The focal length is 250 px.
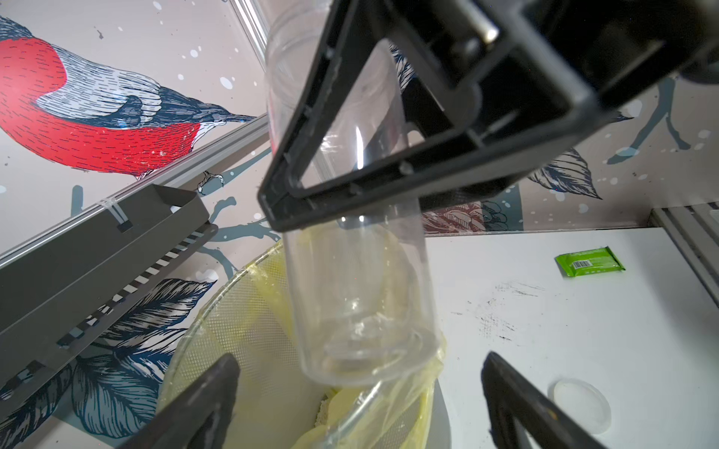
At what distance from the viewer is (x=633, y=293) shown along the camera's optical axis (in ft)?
1.312

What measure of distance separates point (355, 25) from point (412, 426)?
0.854ft

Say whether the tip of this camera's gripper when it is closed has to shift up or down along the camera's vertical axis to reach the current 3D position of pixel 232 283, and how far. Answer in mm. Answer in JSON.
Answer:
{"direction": "down", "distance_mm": 28}

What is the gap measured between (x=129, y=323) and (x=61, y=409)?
11.1 cm

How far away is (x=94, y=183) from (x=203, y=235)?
194 mm

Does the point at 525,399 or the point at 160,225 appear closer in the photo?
the point at 525,399

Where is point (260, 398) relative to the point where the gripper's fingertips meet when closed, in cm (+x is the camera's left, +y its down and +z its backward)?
(12.3, 16.2, -22.5)

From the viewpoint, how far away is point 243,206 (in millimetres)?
585

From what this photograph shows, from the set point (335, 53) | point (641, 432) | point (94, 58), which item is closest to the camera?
point (335, 53)

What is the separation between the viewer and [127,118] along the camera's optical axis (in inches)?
16.57

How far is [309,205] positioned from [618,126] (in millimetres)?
613

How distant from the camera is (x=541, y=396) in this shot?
0.071 m

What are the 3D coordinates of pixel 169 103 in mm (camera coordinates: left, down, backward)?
(351, -204, -471)

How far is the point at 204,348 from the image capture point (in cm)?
28.3

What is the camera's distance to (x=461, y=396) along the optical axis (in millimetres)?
383

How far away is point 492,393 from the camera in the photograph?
8.7 centimetres

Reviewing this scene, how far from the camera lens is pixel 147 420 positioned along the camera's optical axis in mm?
414

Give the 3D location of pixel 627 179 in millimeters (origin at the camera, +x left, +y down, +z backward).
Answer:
(-519, -71, -485)

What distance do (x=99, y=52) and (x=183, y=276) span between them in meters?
0.365

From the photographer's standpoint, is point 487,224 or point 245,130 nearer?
point 245,130

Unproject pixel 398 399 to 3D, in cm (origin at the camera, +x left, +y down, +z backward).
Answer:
(-2.8, 11.6, -17.4)

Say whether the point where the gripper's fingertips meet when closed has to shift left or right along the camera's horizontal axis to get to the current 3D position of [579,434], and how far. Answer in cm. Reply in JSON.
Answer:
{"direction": "right", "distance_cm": 5.2}

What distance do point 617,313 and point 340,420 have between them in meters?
0.474

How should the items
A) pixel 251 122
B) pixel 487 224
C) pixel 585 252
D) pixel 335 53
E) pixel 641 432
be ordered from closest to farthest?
1. pixel 335 53
2. pixel 641 432
3. pixel 585 252
4. pixel 251 122
5. pixel 487 224

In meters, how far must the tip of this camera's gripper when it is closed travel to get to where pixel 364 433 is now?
0.103

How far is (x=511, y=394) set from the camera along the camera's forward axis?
76 millimetres

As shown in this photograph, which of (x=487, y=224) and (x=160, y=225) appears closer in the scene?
(x=160, y=225)
